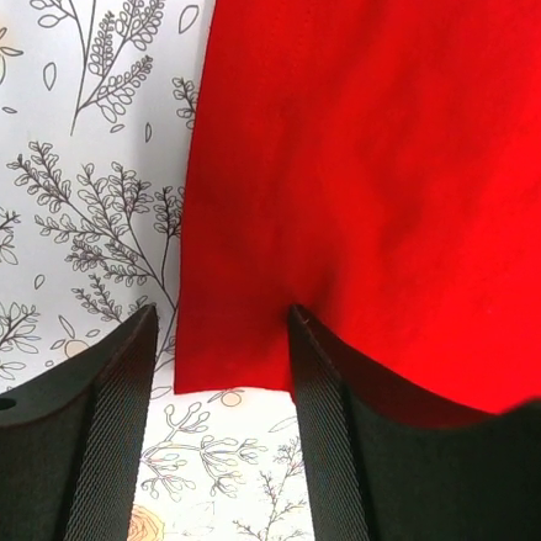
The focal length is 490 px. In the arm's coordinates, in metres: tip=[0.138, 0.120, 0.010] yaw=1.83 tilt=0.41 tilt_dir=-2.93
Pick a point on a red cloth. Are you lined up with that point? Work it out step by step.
Red cloth: pixel (404, 171)
Where the gripper would land: (221, 310)
Error right in the picture ≈ 0.050 m
Error up in the picture ≈ 0.045 m
Picture right, in the arm's axes = (cos(yaw), sin(yaw)) = (cos(1.83), sin(1.83)) = (-0.256, 0.967)
Picture up, in the arm's axes = (-sin(yaw), cos(yaw)) = (-0.967, -0.256)
Move = error right × picture right + error up × picture up = 0.050 × (-0.256, 0.967) + 0.045 × (-0.967, -0.256) = (-0.056, 0.037) m
New position = tip + move = (0.138, 0.120) + (-0.056, 0.037) = (0.082, 0.157) m
Length of the move = √((-0.056)² + 0.037²) = 0.067 m
Lined up (within 0.02 m)? 0.067 ≥ 0.02, so no
